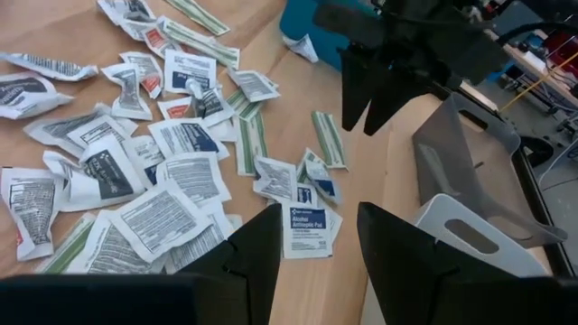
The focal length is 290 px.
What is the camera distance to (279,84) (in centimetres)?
37.1

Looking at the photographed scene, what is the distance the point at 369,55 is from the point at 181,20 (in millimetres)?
240

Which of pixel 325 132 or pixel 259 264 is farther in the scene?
pixel 325 132

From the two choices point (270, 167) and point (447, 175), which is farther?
point (447, 175)

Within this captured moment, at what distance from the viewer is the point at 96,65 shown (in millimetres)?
253

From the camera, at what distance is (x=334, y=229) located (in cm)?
28.1

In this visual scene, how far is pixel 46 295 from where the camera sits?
0.04 metres

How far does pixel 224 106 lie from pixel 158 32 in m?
0.11

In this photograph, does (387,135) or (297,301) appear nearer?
(297,301)

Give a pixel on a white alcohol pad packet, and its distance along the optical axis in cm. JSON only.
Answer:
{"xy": [306, 227], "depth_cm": 26.1}

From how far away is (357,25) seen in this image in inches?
8.45

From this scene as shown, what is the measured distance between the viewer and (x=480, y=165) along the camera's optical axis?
453mm

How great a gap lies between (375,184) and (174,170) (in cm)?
22.7

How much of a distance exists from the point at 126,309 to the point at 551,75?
2.48 metres

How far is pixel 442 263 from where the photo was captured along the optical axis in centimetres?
6.2

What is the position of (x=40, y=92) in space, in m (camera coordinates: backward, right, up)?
(-0.216, -0.187, 0.054)

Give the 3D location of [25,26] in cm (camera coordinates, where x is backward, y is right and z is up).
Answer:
(-25.0, -22.8, 11.8)

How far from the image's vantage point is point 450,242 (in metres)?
0.29
